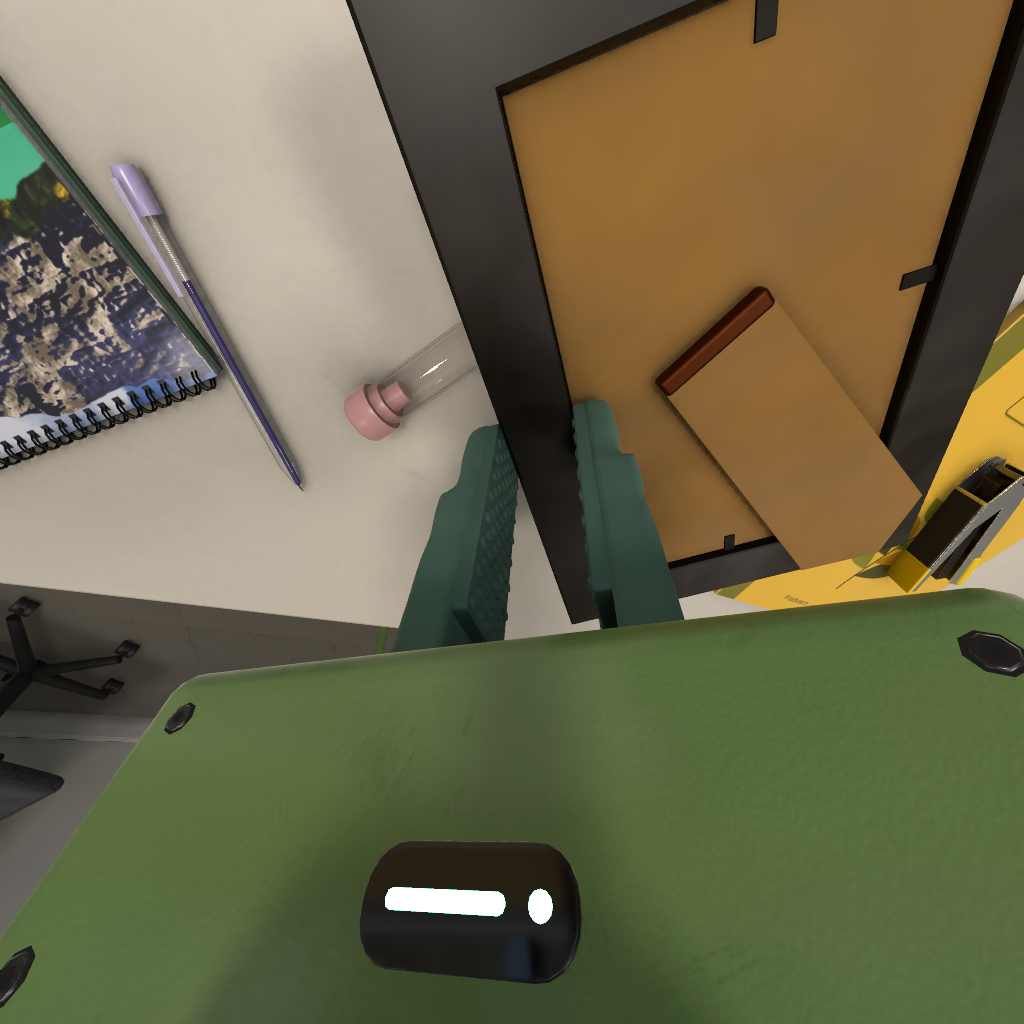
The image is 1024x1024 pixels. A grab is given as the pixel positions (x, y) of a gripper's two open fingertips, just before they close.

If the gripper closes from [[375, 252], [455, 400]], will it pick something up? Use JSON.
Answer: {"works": false, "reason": "misses"}

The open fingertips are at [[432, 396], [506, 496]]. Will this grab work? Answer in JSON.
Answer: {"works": false, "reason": "finger_hits_object"}

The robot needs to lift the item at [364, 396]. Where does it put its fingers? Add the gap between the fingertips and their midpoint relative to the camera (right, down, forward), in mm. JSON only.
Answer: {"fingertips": [[330, 370], [434, 422]], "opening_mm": 52, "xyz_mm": [-61, -55, 195]}

